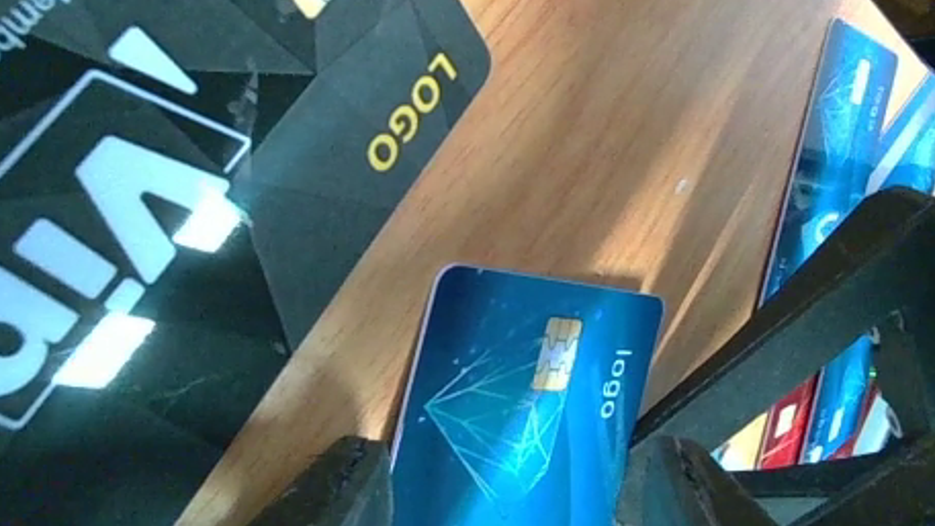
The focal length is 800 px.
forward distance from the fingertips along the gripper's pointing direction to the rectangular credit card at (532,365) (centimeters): 2
